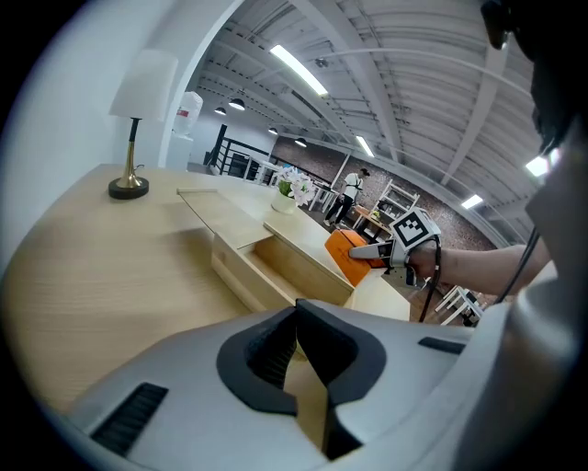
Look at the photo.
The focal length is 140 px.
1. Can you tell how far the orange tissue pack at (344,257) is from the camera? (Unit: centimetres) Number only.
34
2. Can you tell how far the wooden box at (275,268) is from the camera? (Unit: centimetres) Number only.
29
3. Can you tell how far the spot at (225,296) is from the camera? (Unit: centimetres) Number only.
19
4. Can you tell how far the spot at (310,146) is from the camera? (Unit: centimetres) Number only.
492
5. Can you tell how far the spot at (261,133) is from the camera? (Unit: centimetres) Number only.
480
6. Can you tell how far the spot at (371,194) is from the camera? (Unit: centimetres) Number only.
423
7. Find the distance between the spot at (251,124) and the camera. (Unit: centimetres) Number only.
436
